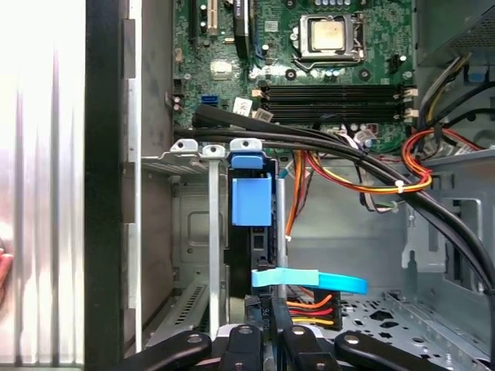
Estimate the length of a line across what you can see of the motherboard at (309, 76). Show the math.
Physical span: about 24.4 cm
Endpoints: (174, 76), (414, 76)
Span in pixels = 414 - 174 = 240 px
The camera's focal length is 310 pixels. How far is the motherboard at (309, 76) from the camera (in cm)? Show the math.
Distance = focal length * physical span / span in pixels = 310 * 24.4 / 240 = 31.5 cm
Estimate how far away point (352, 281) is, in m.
0.164
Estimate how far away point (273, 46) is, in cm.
31.3
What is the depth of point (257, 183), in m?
0.168
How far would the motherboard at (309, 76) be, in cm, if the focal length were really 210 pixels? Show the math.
Distance = focal length * physical span / span in pixels = 210 * 24.4 / 240 = 21.4 cm
